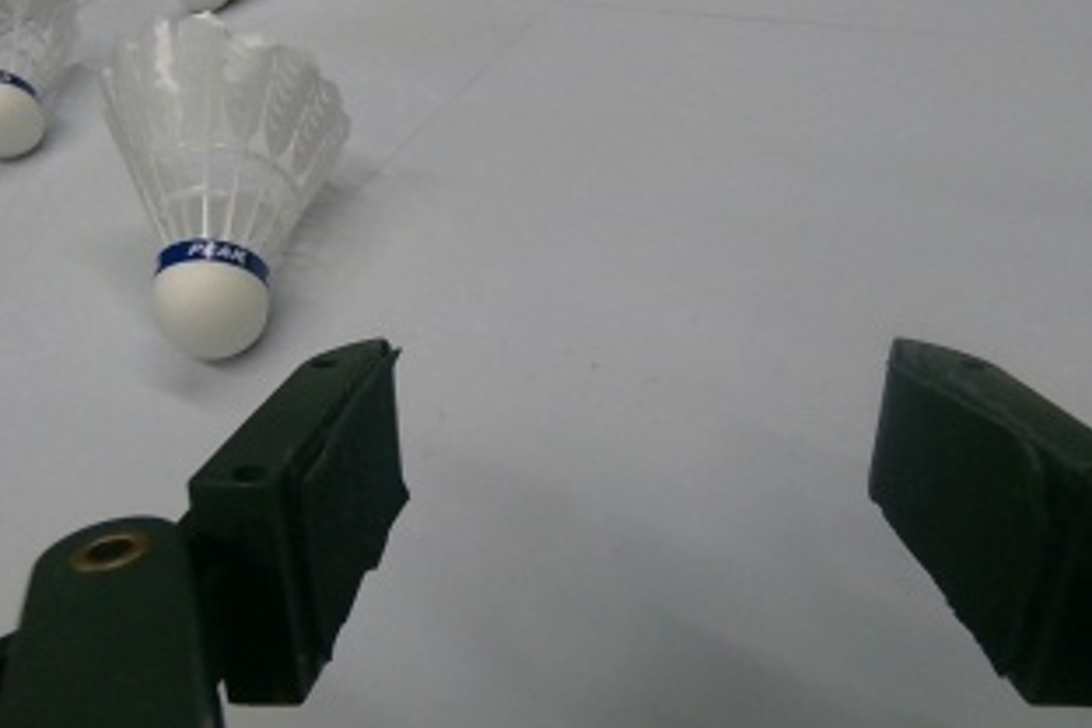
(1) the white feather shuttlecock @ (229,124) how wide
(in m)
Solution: 0.05
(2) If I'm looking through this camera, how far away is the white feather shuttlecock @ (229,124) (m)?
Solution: 0.18
